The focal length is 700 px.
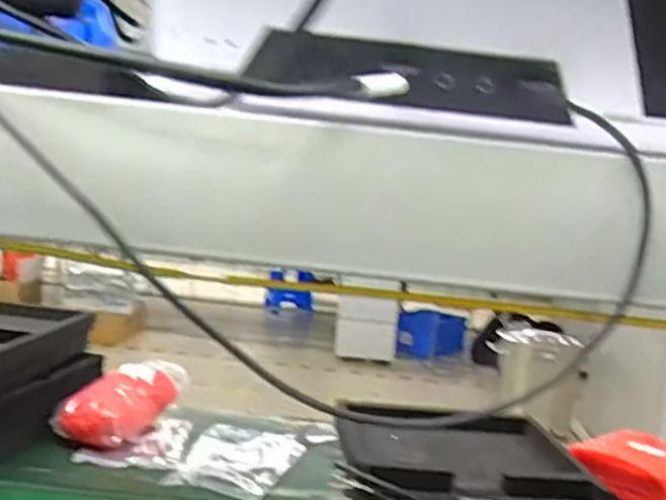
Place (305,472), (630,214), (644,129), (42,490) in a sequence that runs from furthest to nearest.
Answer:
(305,472) > (42,490) > (644,129) > (630,214)

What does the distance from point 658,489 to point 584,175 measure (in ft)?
2.798

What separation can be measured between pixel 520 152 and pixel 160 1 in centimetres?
16.9

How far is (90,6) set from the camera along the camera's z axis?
39.7 centimetres

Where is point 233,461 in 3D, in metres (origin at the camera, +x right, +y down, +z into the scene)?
(-0.145, 0.307, 1.020)

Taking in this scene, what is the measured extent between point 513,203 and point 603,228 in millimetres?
31

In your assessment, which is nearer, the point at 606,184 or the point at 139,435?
the point at 606,184

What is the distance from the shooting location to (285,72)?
304 mm

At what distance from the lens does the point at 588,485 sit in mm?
832

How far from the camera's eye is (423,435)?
0.989 metres

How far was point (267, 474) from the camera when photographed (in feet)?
3.328

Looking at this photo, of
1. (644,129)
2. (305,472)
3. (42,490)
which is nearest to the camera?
(644,129)

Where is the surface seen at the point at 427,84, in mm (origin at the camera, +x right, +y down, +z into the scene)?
(42, -74, 312)

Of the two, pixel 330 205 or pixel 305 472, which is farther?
pixel 305 472

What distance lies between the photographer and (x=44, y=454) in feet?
3.424

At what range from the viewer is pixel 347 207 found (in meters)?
0.239

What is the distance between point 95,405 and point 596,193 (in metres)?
0.956

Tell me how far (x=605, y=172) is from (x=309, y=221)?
0.099m

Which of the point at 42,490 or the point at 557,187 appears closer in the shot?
the point at 557,187

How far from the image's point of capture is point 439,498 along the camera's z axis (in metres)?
0.792

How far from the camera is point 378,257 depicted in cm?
24.1

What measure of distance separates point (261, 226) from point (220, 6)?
116mm

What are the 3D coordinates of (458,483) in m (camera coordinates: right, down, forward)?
(0.149, 0.277, 0.835)
